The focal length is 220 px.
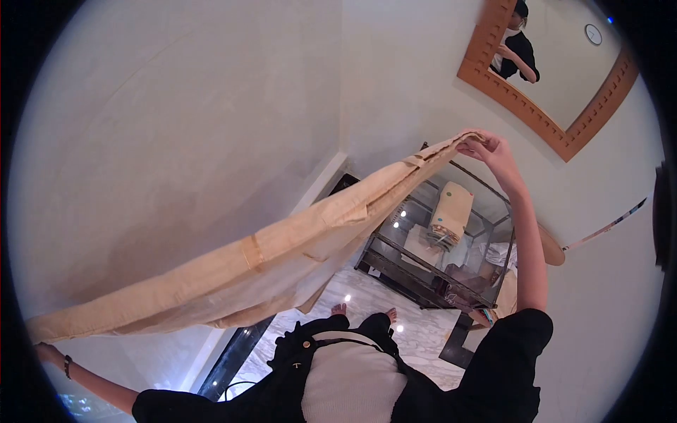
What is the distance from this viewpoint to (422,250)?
1056 mm

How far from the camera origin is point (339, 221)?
0.325m

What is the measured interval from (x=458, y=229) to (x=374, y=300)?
830 mm

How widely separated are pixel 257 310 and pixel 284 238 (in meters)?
0.632

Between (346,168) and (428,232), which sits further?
(346,168)

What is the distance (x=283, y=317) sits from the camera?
4.405 ft

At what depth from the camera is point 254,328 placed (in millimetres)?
1322

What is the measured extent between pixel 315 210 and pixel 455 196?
814 millimetres

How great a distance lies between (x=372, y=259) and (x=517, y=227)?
88.1 centimetres

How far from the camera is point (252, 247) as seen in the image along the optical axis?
314 millimetres

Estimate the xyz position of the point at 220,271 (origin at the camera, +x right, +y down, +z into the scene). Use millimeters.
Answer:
(-180, 85, 290)

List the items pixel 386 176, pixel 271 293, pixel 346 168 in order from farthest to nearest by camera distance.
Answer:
1. pixel 346 168
2. pixel 271 293
3. pixel 386 176

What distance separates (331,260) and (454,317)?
4.133 feet

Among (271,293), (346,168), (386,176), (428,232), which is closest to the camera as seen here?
(386,176)

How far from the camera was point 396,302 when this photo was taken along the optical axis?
1.393 m

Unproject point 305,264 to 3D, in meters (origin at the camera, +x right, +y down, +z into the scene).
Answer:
(-0.086, 0.127, 0.553)

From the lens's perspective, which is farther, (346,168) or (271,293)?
(346,168)

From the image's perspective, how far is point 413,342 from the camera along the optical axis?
128.5 cm

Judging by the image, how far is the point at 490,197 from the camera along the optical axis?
39.96 inches

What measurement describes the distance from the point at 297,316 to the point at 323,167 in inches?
40.40

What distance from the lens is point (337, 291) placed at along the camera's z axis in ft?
4.779

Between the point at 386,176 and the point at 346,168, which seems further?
the point at 346,168

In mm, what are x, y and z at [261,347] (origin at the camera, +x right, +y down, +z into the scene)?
(-550, 944, 1276)
